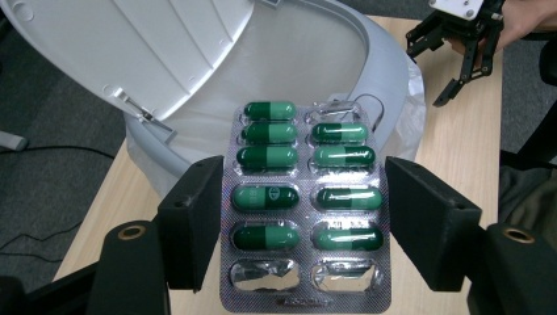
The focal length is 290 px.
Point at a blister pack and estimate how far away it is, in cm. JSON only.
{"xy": [305, 205], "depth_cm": 8.2}
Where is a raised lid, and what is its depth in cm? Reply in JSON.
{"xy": [124, 45], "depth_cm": 18.7}
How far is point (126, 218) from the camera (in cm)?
45.8
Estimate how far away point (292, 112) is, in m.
0.10
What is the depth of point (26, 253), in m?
1.22
